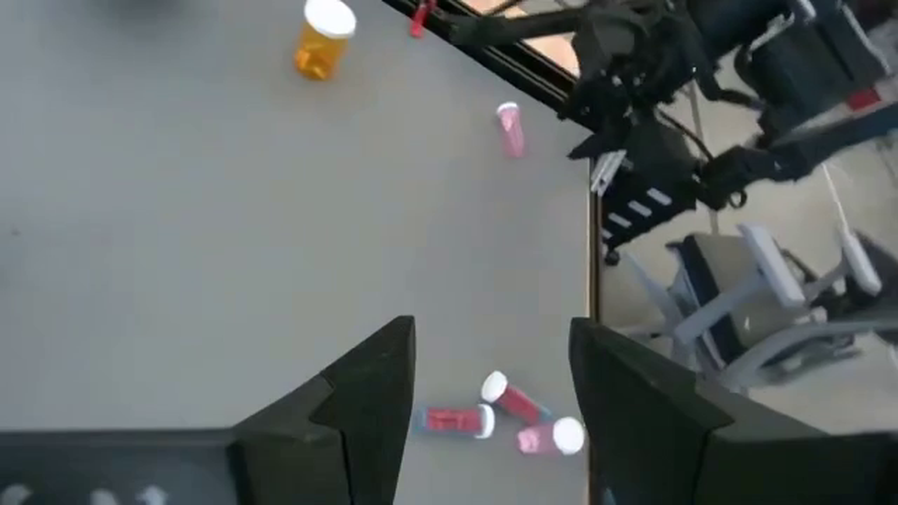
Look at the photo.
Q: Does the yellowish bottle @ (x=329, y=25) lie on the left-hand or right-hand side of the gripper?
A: left
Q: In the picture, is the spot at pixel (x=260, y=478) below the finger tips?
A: yes
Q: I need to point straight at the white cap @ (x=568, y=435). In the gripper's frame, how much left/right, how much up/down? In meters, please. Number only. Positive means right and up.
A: (0.080, -0.197)
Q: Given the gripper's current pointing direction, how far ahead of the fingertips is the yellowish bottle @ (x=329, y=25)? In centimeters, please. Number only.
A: 34.8
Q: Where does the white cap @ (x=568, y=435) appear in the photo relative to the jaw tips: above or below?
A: below
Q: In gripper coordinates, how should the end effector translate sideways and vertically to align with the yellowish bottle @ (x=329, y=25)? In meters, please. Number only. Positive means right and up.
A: (-0.121, 0.111)
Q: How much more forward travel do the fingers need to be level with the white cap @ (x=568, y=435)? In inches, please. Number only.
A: 7.5
